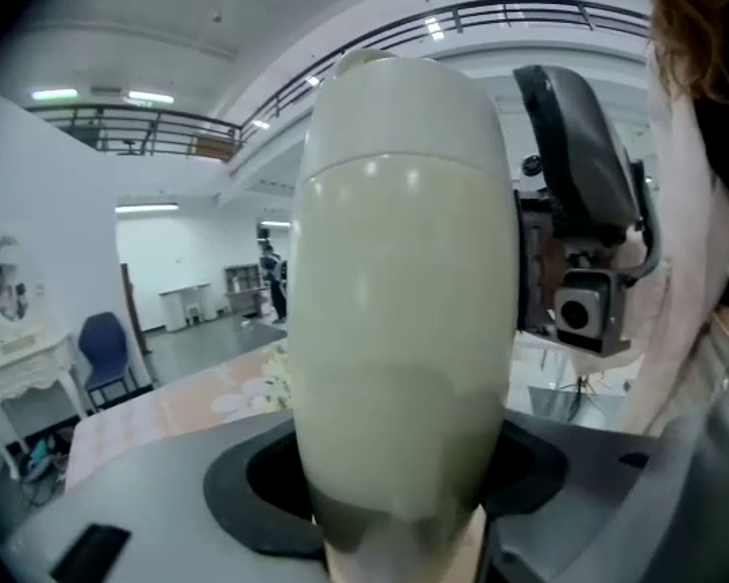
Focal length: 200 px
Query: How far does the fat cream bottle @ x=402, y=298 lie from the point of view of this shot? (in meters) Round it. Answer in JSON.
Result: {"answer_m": 0.10}
